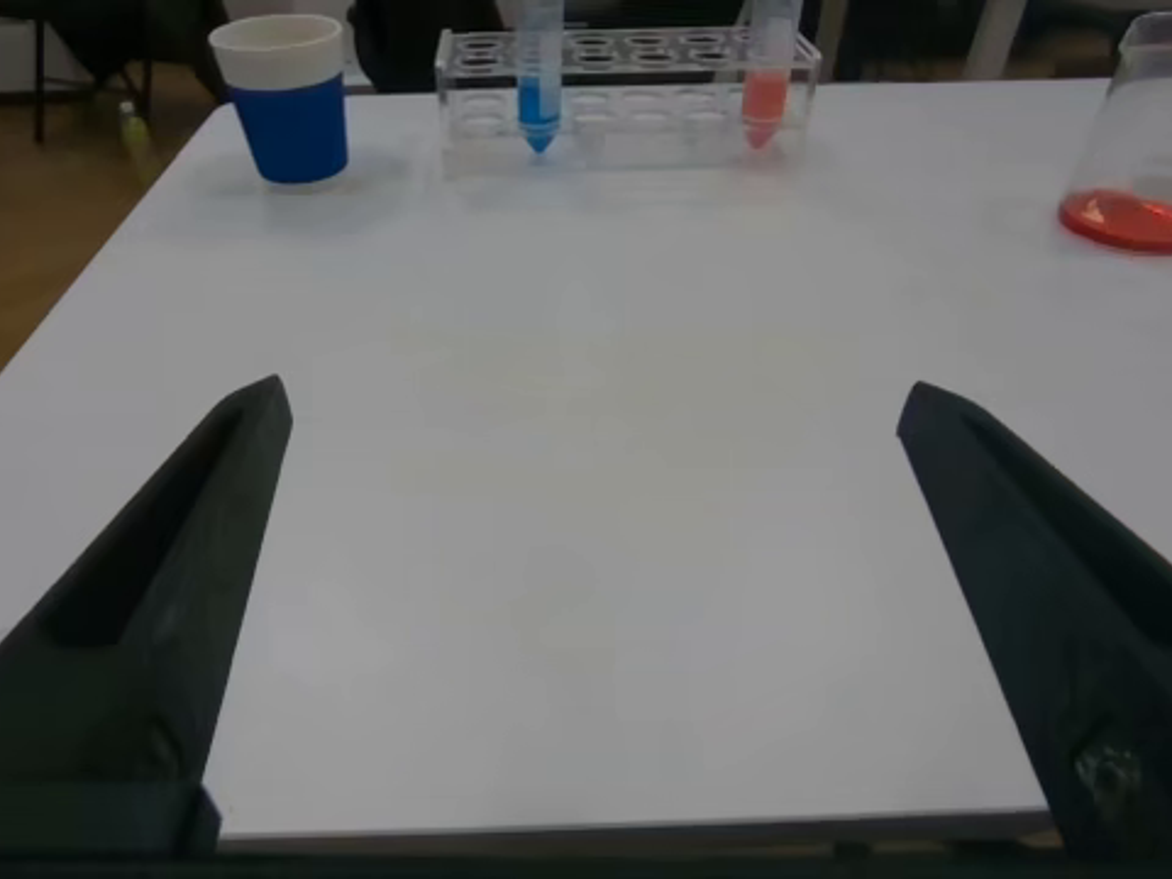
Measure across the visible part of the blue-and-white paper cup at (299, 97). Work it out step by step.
Actual size: about 6.4 cm
Edges: (232, 101), (342, 96)
Size in pixels = sqrt((342 - 232)^2 + (101 - 96)^2) = 110 px
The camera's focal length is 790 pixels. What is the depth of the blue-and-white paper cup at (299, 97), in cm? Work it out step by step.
Depth = focal length * actual size / size in pixels = 790 * 6.4 / 110 = 46.0 cm
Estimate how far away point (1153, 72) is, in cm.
38.7
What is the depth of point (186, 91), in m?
2.801
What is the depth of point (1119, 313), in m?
0.394
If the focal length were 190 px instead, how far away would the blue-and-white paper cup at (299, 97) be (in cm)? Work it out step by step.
Depth = focal length * actual size / size in pixels = 190 * 6.4 / 110 = 11.1 cm
